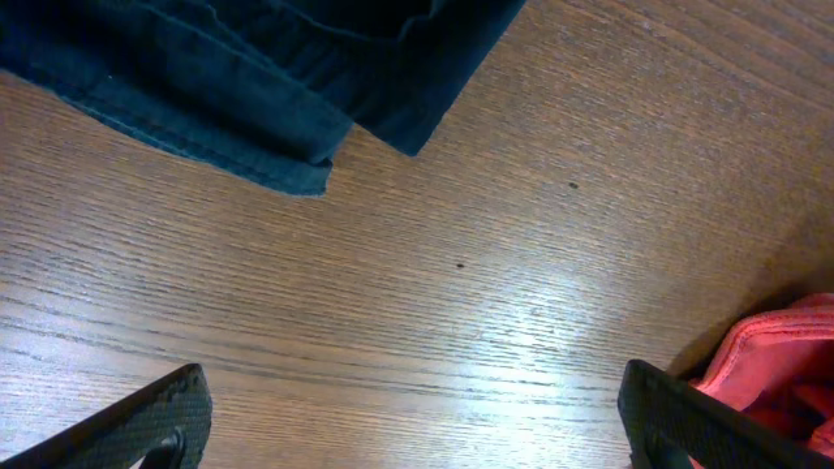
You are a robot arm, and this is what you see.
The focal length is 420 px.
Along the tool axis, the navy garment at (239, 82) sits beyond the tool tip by 0.035 meters.
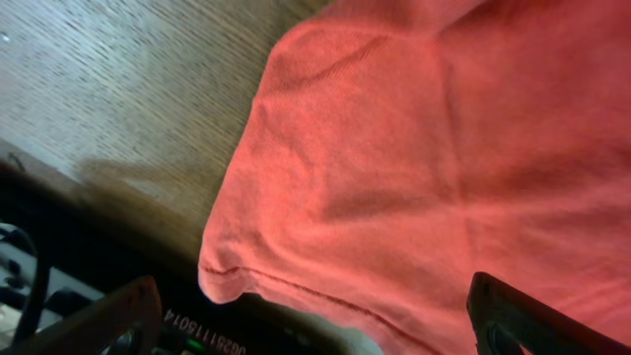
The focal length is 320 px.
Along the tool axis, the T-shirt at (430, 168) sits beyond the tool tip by 0.027 meters.
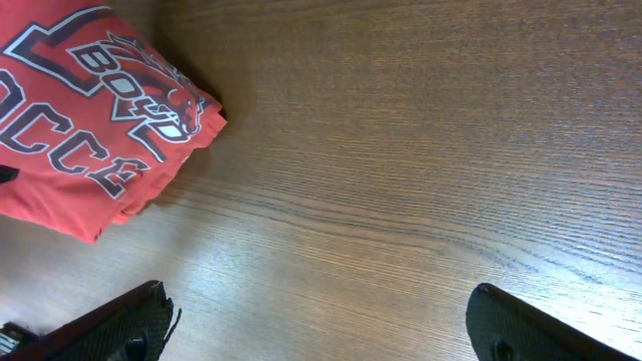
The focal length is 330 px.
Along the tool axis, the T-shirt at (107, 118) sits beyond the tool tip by 0.168 meters.
